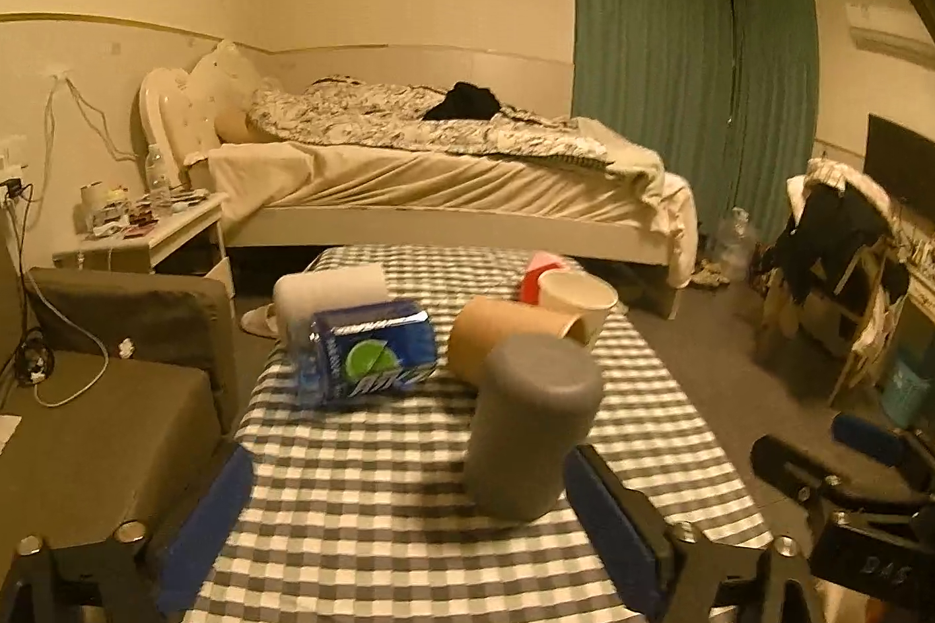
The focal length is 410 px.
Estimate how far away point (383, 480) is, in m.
0.255
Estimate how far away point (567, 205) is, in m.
1.307
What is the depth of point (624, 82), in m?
2.284
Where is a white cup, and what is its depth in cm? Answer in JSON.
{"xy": [578, 290], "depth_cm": 35.0}
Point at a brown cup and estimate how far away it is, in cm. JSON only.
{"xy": [486, 322], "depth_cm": 29.9}
